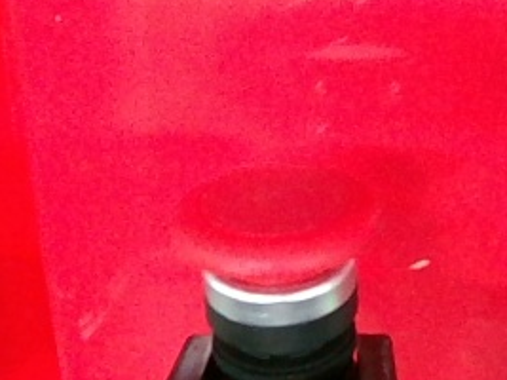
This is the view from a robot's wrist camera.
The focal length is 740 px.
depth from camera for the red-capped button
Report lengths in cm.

About 13.0 cm from the camera.

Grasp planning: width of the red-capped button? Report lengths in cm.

Just about 3.4 cm.

